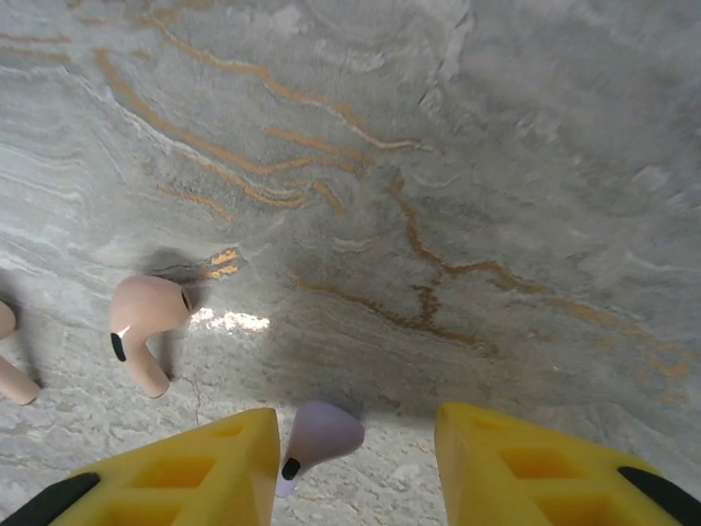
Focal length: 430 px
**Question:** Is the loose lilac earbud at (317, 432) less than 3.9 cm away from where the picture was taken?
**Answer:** no

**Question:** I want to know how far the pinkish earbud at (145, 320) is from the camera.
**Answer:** The range from the camera to the pinkish earbud at (145, 320) is 9.3 cm.

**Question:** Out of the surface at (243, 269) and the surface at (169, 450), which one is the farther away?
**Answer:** Of the surface at (243, 269) and the surface at (169, 450), the camera is farther from the surface at (243, 269).

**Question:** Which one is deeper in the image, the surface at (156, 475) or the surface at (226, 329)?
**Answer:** In terms of distance to the camera, between the surface at (226, 329) and the surface at (156, 475) the larger belongs to the surface at (226, 329).

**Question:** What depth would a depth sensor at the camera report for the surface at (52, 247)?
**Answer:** The surface at (52, 247) has a depth from the camera of 10.4 cm.

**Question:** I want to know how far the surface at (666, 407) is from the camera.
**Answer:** From the viewpoint of this photo, the surface at (666, 407) is 8.9 cm away.

